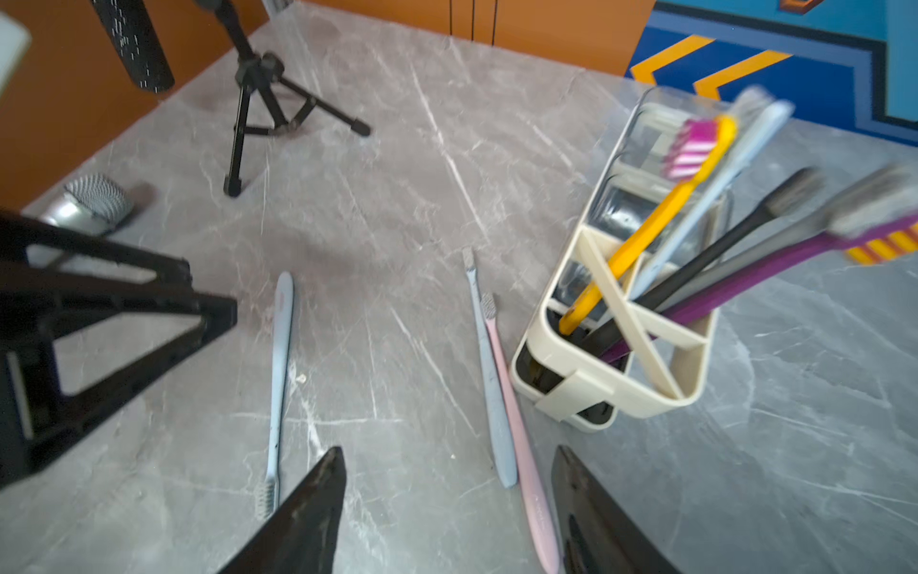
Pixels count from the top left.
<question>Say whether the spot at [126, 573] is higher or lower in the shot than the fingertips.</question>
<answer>Lower</answer>
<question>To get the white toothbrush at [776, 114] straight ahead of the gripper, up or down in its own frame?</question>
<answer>Up</answer>
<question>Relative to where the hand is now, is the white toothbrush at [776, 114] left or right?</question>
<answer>Right</answer>
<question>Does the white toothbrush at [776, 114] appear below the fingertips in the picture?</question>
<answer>No</answer>
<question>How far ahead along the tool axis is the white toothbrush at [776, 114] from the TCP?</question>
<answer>Approximately 6.6 centimetres</answer>
